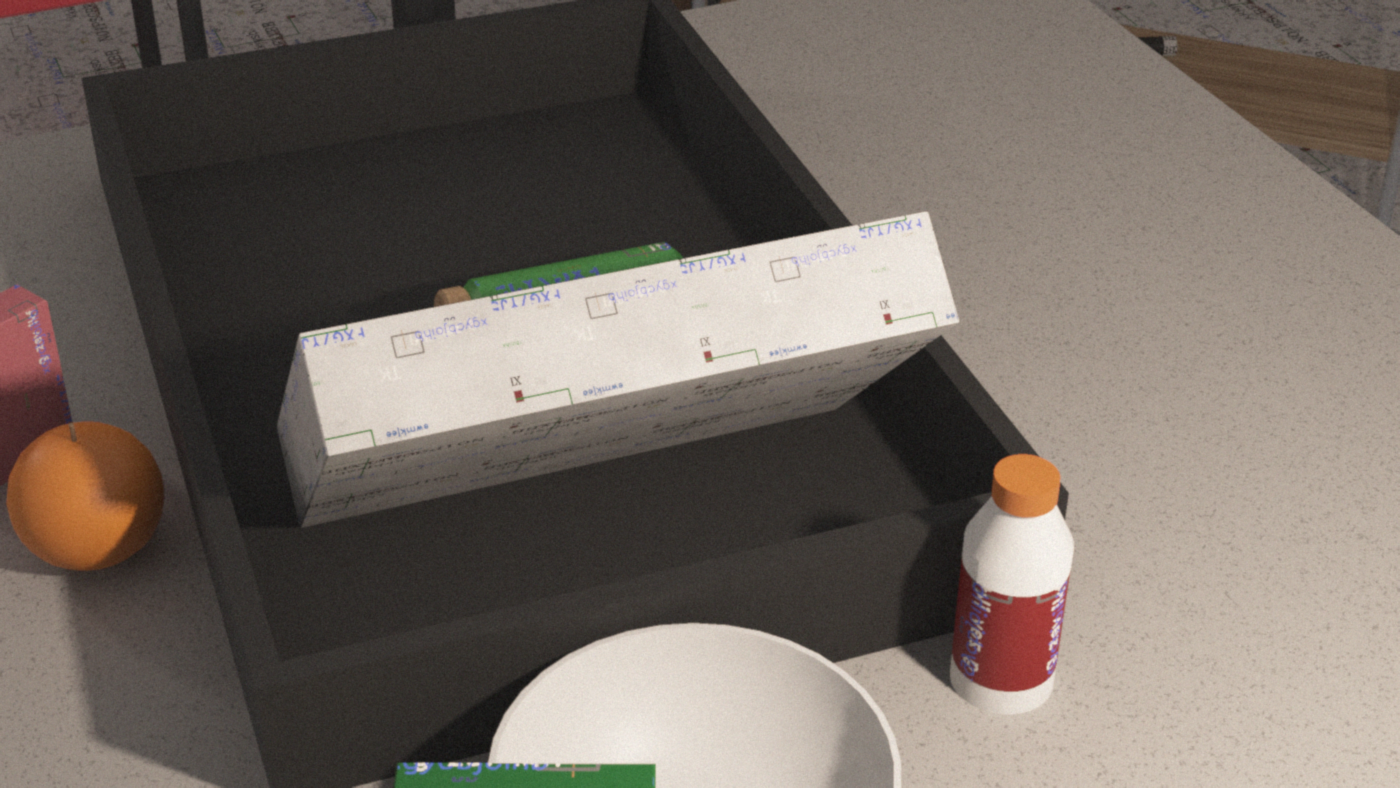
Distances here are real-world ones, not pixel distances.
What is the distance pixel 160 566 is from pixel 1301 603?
59.0 centimetres

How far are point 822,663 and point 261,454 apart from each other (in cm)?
37.7

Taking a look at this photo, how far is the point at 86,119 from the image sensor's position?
310.6 cm

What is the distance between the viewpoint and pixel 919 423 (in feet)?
3.818

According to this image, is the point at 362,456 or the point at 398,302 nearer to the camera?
the point at 362,456

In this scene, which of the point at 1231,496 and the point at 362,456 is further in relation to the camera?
the point at 1231,496

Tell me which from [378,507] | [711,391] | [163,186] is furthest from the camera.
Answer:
[163,186]

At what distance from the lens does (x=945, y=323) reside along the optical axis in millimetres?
1019

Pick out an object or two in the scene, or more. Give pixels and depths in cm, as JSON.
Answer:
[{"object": "box", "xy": [603, 366], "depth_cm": 97.2}]

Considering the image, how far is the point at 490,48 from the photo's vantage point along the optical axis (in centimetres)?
145.2

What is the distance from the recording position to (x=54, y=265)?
1.331 m

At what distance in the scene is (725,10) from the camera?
162.6 centimetres

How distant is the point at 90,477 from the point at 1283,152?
0.839 metres

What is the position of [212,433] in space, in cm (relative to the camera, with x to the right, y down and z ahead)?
(-27.4, 2.2, 118.7)

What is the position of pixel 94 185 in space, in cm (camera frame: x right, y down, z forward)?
(-40.4, -13.9, 141.0)

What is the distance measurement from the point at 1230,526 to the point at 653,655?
1.133 ft

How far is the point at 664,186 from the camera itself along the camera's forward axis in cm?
140.8

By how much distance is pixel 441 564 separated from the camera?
1098 millimetres
